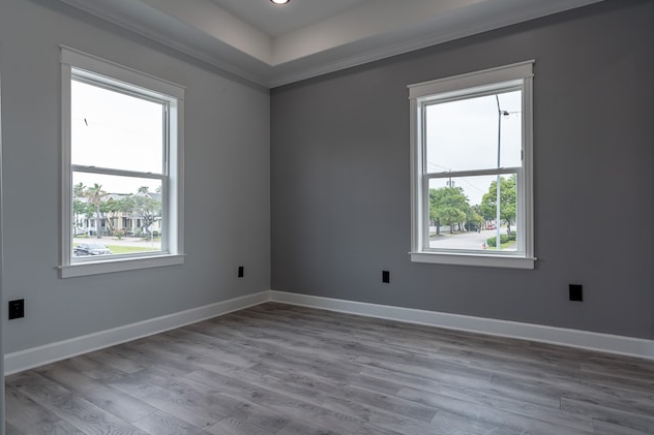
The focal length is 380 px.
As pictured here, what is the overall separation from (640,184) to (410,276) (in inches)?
73.3

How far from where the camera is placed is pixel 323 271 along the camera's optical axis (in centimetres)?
416

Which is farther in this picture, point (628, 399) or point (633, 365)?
point (633, 365)

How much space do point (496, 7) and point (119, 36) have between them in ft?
9.77

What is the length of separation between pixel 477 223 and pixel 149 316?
2.97 metres

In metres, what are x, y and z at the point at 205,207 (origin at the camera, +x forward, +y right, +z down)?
(3.80, -1.21, -0.10)

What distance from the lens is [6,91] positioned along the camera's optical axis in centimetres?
245

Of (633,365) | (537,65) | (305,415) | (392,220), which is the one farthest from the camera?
(392,220)

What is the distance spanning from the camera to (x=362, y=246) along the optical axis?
3.90 metres

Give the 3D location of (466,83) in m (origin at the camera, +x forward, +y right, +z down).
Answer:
(3.31, 1.21, -1.16)

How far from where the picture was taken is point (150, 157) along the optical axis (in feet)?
11.3

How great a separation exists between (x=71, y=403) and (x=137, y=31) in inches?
109

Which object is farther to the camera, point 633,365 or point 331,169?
point 331,169

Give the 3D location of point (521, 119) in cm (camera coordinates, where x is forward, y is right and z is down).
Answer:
(314, 159, -81)

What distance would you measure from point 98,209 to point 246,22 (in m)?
2.21

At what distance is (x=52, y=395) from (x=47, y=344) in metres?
0.62

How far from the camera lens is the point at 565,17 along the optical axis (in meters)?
2.91

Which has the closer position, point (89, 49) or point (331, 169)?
point (89, 49)

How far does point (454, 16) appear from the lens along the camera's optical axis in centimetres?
308

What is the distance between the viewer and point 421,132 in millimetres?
3627

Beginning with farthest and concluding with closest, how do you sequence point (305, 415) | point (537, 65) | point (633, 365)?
1. point (537, 65)
2. point (633, 365)
3. point (305, 415)

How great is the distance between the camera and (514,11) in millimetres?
3010

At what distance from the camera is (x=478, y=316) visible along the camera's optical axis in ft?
10.8
